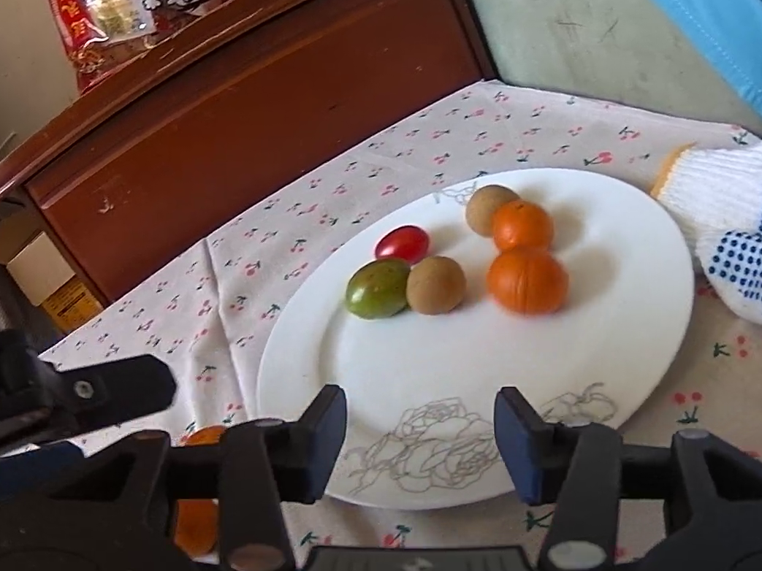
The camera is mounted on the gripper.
What width must the gripper clear to close on the brown fruit @ [437, 285]?
(a) 26 millimeters (b) 43 millimeters (c) 16 millimeters

a

Which is the closer of the two, the cherry tomato @ [408, 242] or the brown fruit @ [437, 285]?
(a) the cherry tomato (b) the brown fruit

b

What would you say the width of the small orange fruit @ [526, 278] is?
(a) 7 millimeters (b) 15 millimeters (c) 33 millimeters

c

Looking at this photo, what's the depth of the plate @ [421, 380]?
(a) 128 millimeters (b) 383 millimeters (c) 222 millimeters (d) 74 millimeters

c

